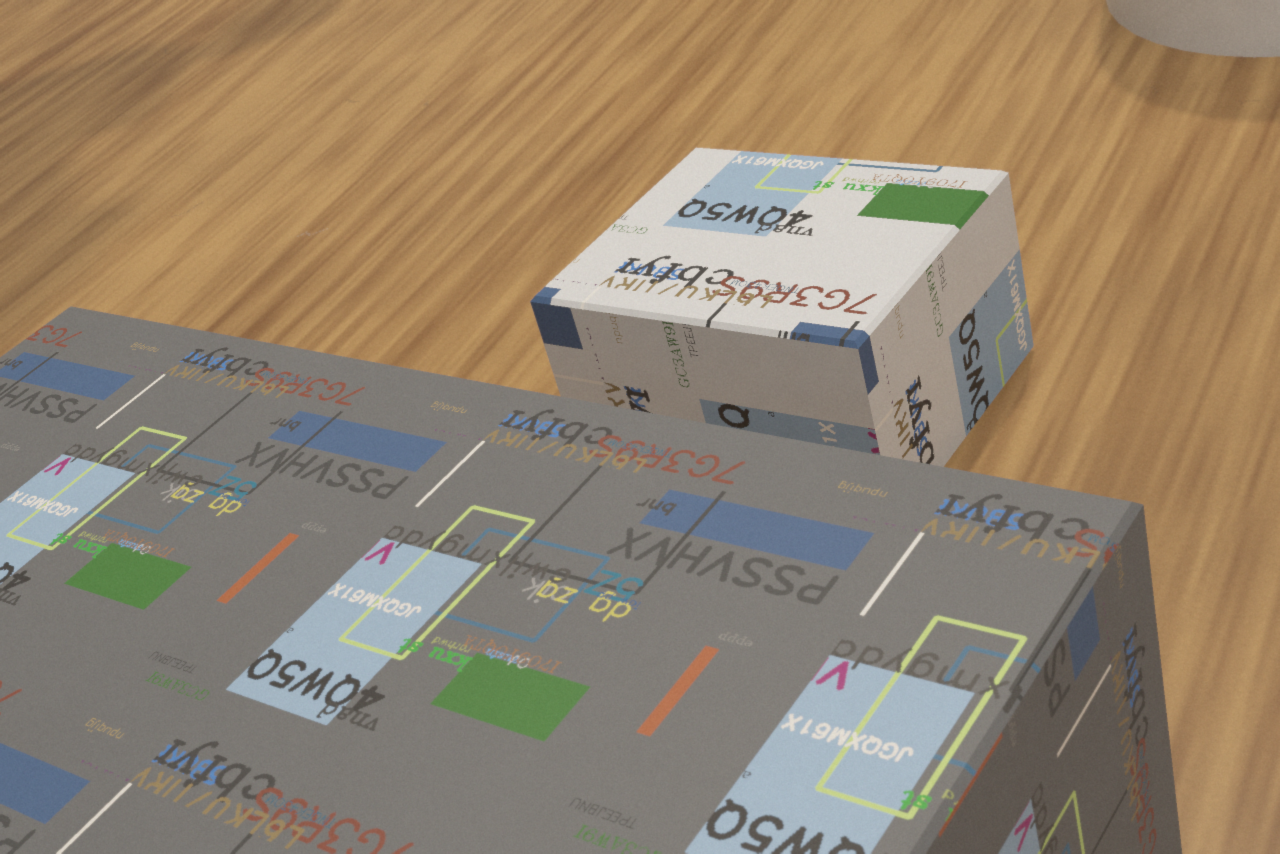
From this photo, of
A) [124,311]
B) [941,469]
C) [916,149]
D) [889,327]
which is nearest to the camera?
[941,469]

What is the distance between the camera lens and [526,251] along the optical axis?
38.9 cm

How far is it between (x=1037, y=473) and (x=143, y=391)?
0.14 meters

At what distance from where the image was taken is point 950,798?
0.15m

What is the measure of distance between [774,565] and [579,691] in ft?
0.08

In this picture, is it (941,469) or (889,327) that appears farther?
(889,327)

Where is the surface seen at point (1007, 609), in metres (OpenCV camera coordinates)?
(0.034, 0.017, 0.167)

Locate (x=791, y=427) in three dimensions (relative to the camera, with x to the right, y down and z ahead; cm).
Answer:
(2.4, 0.0, 27.9)

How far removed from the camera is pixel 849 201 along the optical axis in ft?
0.97

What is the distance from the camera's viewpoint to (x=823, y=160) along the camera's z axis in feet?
1.02

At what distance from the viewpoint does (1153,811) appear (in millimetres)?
193

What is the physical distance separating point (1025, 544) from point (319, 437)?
92mm

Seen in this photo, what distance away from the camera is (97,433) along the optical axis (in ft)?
0.78

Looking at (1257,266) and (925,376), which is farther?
(1257,266)

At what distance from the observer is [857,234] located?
286 mm

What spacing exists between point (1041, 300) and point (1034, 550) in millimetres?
159

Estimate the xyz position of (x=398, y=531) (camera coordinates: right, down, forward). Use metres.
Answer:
(-0.027, 0.012, 0.202)

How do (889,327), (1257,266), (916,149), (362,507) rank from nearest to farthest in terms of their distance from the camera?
(362,507) → (889,327) → (1257,266) → (916,149)

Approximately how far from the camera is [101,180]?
483 mm

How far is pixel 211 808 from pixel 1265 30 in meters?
0.29

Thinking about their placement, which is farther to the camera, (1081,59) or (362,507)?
(1081,59)

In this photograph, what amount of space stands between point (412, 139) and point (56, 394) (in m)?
0.22

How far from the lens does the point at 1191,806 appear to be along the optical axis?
223mm
